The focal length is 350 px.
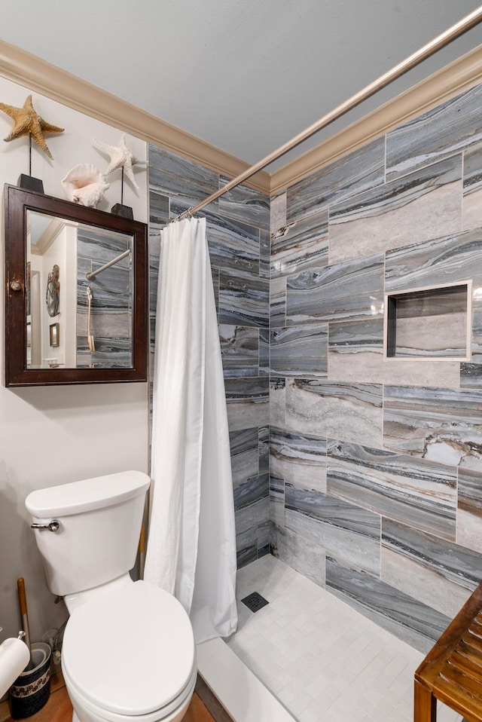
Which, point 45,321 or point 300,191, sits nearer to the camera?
point 45,321

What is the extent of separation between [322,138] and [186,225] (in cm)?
96

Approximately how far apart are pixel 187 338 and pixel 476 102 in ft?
5.00

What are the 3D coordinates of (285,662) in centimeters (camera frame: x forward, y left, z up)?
(157, -20, -133)

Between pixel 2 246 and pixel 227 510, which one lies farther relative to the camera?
pixel 227 510

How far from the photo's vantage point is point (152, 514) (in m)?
1.58

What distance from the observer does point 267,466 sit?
2.34 m

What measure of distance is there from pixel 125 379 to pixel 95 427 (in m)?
0.27

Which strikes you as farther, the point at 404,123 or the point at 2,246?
the point at 404,123

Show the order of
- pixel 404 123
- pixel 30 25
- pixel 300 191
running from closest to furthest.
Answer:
pixel 30 25 < pixel 404 123 < pixel 300 191

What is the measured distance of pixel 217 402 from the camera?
5.48ft

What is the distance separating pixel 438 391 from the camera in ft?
5.07

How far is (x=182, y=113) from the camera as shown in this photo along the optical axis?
1.72 m

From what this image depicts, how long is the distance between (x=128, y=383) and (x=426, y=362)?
138cm

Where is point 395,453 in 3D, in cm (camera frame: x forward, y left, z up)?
(168, -74, -44)

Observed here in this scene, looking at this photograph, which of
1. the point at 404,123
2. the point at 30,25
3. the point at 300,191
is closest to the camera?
the point at 30,25

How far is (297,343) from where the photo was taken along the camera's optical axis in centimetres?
215

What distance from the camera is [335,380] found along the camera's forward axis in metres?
1.94

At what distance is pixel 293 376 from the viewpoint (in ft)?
7.16

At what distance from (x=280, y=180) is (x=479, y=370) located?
161 centimetres

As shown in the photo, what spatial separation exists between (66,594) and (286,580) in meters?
1.25

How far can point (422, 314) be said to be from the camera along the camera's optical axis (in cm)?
165

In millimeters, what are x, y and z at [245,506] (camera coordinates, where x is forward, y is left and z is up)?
(2205, -30, -902)
